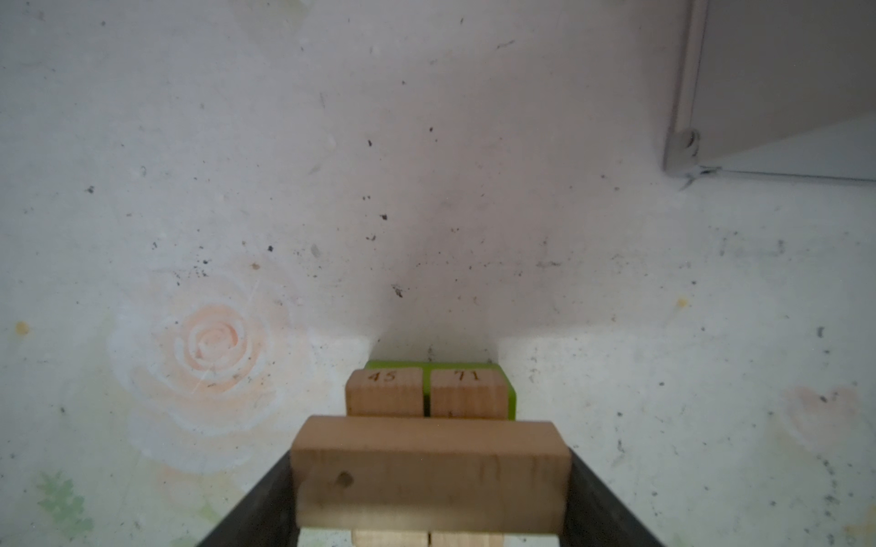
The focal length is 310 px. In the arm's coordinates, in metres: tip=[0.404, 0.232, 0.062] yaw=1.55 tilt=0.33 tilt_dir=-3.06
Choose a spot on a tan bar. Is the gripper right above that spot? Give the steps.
Tan bar: pixel (432, 468)
Going straight down, the gripper lands at: (426, 463)
Offset right in the picture ≈ 0.002 m
Offset up in the picture ≈ 0.006 m
Picture right, in the arm's axes = (cos(yaw), sin(yaw)) = (cos(1.55), sin(1.55)) = (0.021, 1.000)
Picture up, in the arm's axes = (-sin(yaw), cos(yaw)) = (-1.000, 0.021)
Move = offset right * picture right + offset up * picture up = 0.002 * (0.021, 1.000) + 0.006 * (-1.000, 0.021) = (-0.006, 0.002) m
New position = tip + move = (0.404, 0.232) + (-0.006, 0.002) = (0.398, 0.234) m
Distance to move = sqrt((-0.006)^2 + 0.002^2) = 0.006 m
Lined up (within 0.02 m)? 0.006 < 0.02, so yes
